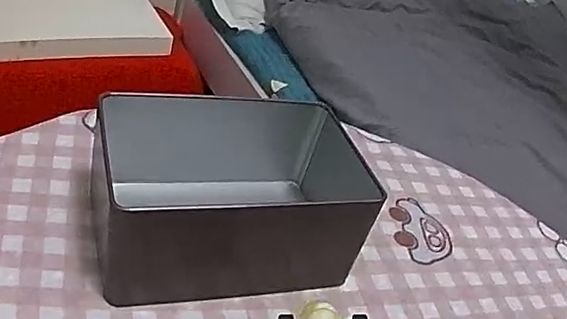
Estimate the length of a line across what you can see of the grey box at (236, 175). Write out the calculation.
Actual size ≈ 11.5 cm
Edges: (230, 98), (247, 294)
Size in the image = √((247 − 230)² + (294 − 98)²) = 197 px
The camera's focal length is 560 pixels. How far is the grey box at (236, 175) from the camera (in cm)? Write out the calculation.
Depth = focal length × actual size / size in the image = 560 × 11.5 / 197 = 32.7 cm
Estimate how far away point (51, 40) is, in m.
1.041
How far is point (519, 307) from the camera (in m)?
0.364
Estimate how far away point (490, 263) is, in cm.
39.3
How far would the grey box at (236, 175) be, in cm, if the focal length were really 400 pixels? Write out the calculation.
Depth = focal length × actual size / size in the image = 400 × 11.5 / 197 = 23.4 cm
